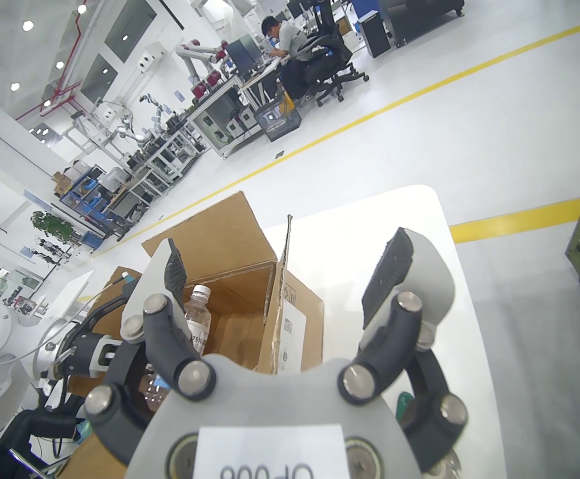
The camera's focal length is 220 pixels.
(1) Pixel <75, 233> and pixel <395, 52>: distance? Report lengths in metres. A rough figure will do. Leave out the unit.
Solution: 6.9
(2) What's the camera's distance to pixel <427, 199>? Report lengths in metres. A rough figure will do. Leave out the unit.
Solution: 0.4
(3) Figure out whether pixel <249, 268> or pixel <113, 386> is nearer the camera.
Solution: pixel <113, 386>
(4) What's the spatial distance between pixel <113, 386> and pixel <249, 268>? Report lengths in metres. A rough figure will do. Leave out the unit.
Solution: 0.3
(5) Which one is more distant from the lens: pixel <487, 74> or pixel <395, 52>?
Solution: pixel <395, 52>
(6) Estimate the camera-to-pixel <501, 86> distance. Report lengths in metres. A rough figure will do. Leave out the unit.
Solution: 1.3
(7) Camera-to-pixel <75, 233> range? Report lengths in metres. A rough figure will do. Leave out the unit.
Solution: 4.7
